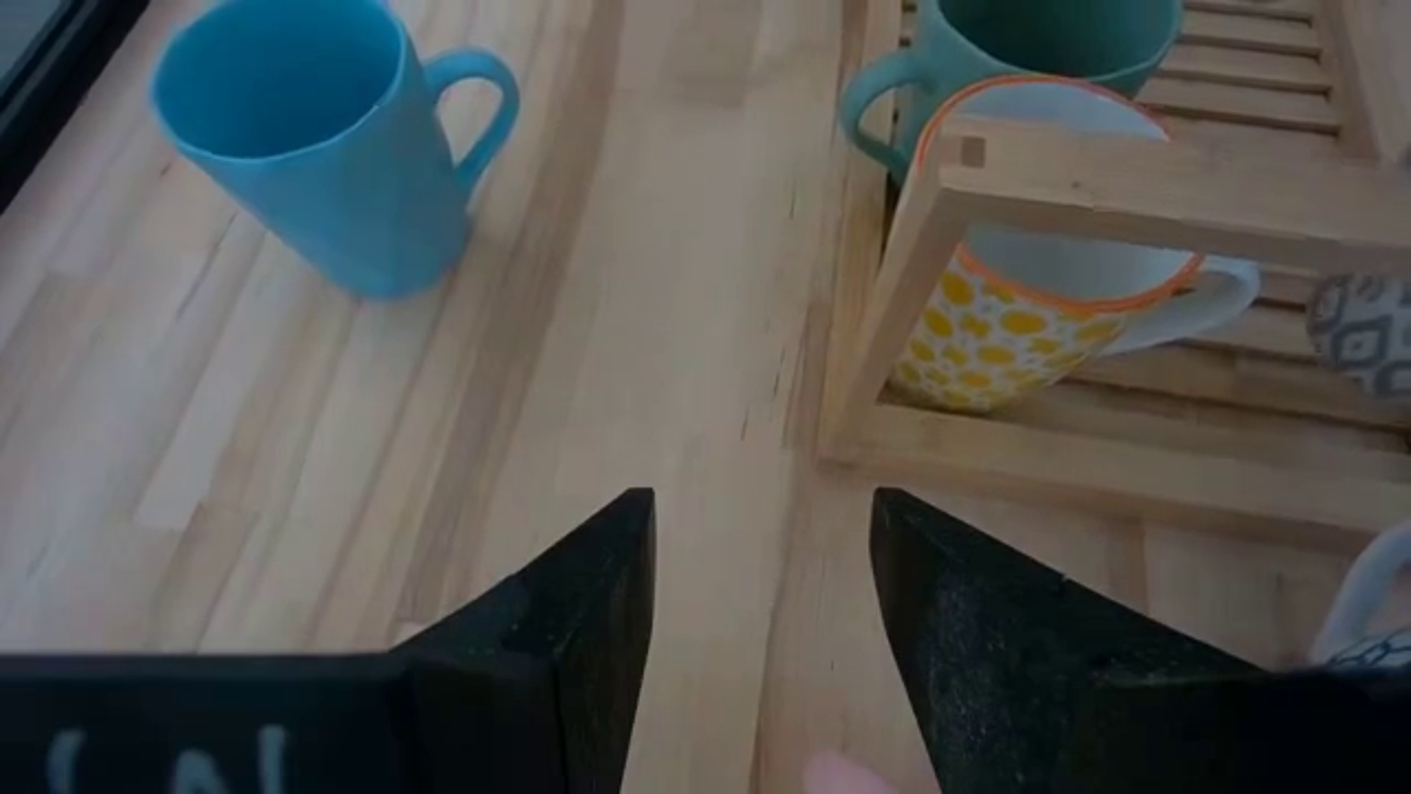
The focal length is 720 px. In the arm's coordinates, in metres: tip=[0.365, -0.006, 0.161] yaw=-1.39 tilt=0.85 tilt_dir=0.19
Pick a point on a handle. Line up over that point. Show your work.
Handle: pixel (1207, 307)
Going straight down, the gripper lands at: (743, 678)
Offset right in the image ≈ 0.148 m
Offset up in the image ≈ 0.100 m
Image right, in the arm's axes = (cos(yaw), sin(yaw)) = (cos(-1.39), sin(-1.39)) = (0.180, -0.984)
Image up, in the arm's axes = (-sin(yaw), cos(yaw)) = (0.984, 0.180)
Move = offset right × image right + offset up × image up = 0.148 × (0.180, -0.984) + 0.100 × (0.984, 0.180) = (0.125, -0.128) m
New position = tip + move = (0.365, -0.006) + (0.125, -0.128) = (0.490, -0.134) m
Distance to move = √(0.125² + (-0.128)²) = 0.179 m
Lined up before the move (within 0.02 m)? 0.179 ≥ 0.02, so no
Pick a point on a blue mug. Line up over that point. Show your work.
Blue mug: pixel (296, 91)
Going straight down, the gripper lands at: (743, 678)
Offset right in the image ≈ -0.180 m
Offset up in the image ≈ 0.212 m
Image right, in the arm's axes = (cos(yaw), sin(yaw)) = (cos(-1.39), sin(-1.39)) = (0.180, -0.984)
Image up, in the arm's axes = (-sin(yaw), cos(yaw)) = (0.984, 0.180)
Move = offset right × image right + offset up × image up = -0.180 × (0.180, -0.984) + 0.212 × (0.984, 0.180) = (0.176, 0.215) m
New position = tip + move = (0.365, -0.006) + (0.176, 0.215) = (0.541, 0.209) m
Distance to move = √(0.176² + 0.215²) = 0.278 m
Lined up before the move (within 0.02 m)? 0.278 ≥ 0.02, so no
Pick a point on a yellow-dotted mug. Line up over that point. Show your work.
Yellow-dotted mug: pixel (1046, 298)
Going straight down, the gripper lands at: (743, 678)
Offset right in the image ≈ 0.080 m
Offset up in the image ≈ 0.080 m
Image right, in the arm's axes = (cos(yaw), sin(yaw)) = (cos(-1.39), sin(-1.39)) = (0.180, -0.984)
Image up, in the arm's axes = (-sin(yaw), cos(yaw)) = (0.984, 0.180)
Move = offset right × image right + offset up × image up = 0.080 × (0.180, -0.984) + 0.080 × (0.984, 0.180) = (0.093, -0.064) m
New position = tip + move = (0.365, -0.006) + (0.093, -0.064) = (0.458, -0.070) m
Distance to move = √(0.093² + (-0.064)²) = 0.113 m
Lined up before the move (within 0.02 m)? 0.113 ≥ 0.02, so no
